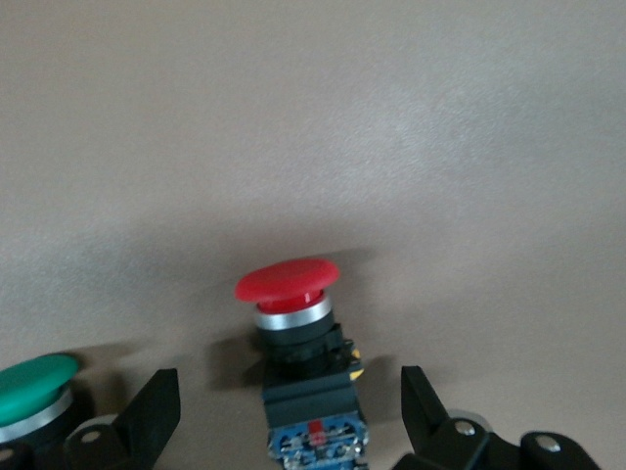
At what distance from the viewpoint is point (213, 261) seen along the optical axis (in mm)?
161

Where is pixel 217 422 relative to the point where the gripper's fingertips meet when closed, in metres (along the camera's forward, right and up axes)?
(0.004, -0.033, -0.023)

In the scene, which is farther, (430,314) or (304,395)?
(430,314)

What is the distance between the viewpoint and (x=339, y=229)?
0.525ft

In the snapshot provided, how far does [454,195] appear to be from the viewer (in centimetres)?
15.8

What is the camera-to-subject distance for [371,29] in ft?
0.498

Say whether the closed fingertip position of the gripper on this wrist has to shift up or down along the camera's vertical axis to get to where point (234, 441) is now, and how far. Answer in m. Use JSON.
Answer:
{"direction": "down", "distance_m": 0.032}

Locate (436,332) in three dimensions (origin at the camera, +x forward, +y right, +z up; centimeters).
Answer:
(16.4, 5.3, -4.2)

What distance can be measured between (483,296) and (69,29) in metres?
0.204

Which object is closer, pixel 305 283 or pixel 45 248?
pixel 305 283

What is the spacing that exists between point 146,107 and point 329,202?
0.085m

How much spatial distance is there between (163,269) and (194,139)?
0.057 m

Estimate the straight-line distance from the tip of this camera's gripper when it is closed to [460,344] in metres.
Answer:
0.075

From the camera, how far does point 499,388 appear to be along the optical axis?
6.55 inches

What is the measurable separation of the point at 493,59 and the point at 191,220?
14.1cm

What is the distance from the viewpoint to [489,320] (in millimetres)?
163

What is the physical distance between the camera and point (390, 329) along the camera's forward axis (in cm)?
16.4

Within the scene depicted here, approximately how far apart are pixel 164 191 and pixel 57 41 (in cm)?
7.3

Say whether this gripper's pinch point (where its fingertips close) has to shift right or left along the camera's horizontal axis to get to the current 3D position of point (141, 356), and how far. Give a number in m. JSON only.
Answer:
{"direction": "left", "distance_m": 0.066}

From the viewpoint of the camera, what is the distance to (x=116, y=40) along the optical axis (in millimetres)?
152

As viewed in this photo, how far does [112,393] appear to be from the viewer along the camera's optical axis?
16.7 cm

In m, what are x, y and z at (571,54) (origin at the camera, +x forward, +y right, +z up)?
(0.153, 0.105, 0.074)

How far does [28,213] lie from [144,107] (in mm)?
67

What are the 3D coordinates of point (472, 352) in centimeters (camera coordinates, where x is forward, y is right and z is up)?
(16.5, 6.9, -5.1)

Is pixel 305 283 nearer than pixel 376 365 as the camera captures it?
Yes
